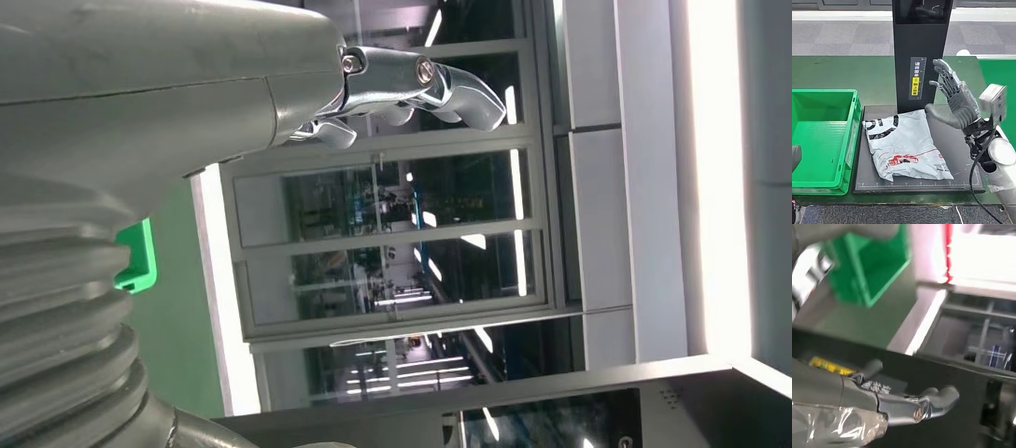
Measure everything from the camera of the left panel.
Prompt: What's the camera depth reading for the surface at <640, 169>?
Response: ~2.21 m

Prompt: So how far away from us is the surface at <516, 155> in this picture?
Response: ~2.62 m

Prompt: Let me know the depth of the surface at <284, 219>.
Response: ~2.66 m

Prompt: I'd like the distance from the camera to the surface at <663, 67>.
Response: ~2.17 m

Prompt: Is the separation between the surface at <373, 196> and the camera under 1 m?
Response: nope

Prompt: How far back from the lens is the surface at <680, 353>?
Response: ~2.25 m

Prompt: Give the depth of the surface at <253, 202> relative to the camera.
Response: ~2.63 m

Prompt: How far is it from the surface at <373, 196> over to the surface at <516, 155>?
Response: ~0.97 m

